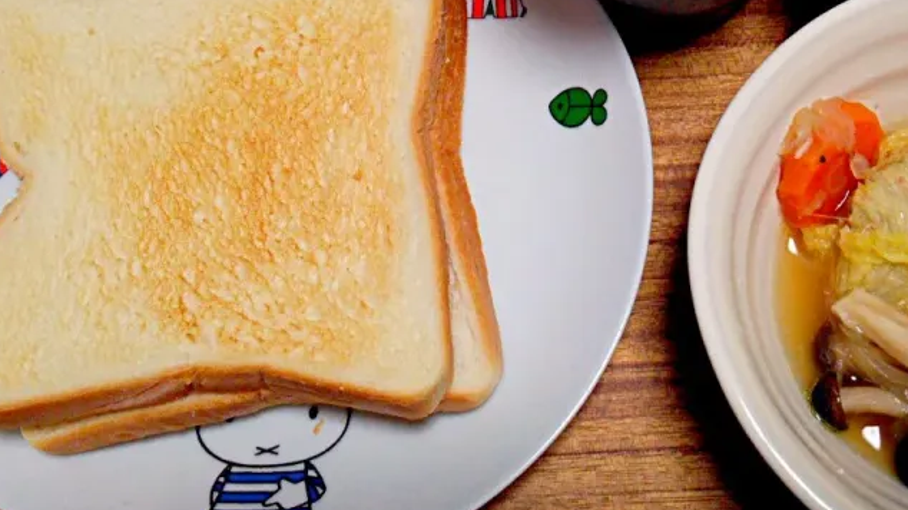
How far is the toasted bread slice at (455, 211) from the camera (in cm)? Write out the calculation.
Opposite edges: (30, 445), (462, 76)
True span ≈ 14.4 cm
Span in pixels = √((462 − 30)² + (445 − 76)²) = 568 px
Focal length ≈ 1130 px
Depth = focal length × true span ÷ span in pixels = 1130 × 14.4 ÷ 568 = 28.6 cm
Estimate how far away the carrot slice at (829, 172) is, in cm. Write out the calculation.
Opposite edges: (829, 99), (829, 224)
True span ≈ 3.0 cm
Span in pixels = 224 − 99 = 125 px
Depth = focal length × true span ÷ span in pixels = 1130 × 3.0 ÷ 125 = 27.1 cm
